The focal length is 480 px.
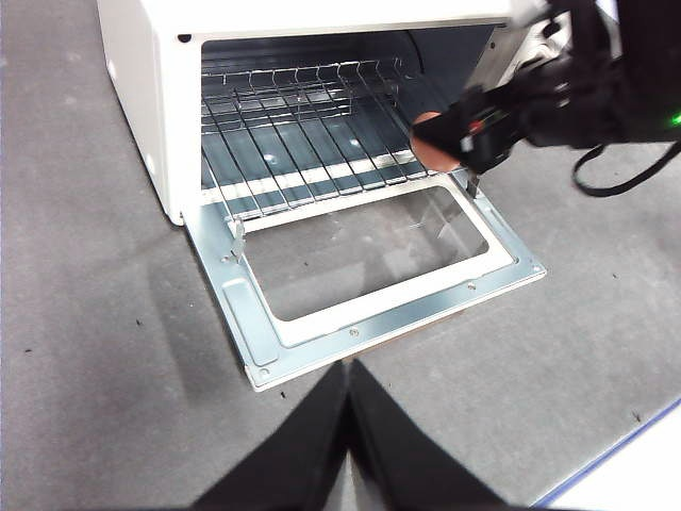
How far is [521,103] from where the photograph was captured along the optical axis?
0.352 meters

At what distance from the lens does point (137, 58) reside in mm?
327

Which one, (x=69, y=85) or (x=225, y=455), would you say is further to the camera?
(x=69, y=85)

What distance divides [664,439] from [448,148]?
32.3 cm

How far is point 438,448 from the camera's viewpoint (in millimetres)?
77

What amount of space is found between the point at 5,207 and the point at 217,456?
0.271 m

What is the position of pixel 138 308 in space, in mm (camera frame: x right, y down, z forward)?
(-164, 41, 380)

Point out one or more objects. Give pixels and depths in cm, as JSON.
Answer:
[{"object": "oven", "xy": [137, 64], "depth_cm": 33.3}, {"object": "open door", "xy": [246, 309], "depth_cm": 35.6}]

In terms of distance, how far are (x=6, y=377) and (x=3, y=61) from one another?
34.7 centimetres

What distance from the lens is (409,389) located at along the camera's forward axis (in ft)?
1.308

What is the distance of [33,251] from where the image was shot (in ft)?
1.260

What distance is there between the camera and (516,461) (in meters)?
0.385

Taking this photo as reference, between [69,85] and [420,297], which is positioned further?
[69,85]

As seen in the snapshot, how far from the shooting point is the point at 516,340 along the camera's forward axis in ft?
1.491

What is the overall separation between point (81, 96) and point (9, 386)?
0.990 feet

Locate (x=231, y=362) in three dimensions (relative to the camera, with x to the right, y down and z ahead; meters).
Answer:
(-0.090, 0.082, 0.374)

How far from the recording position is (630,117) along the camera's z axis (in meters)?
0.293

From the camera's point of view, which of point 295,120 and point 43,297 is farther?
point 295,120
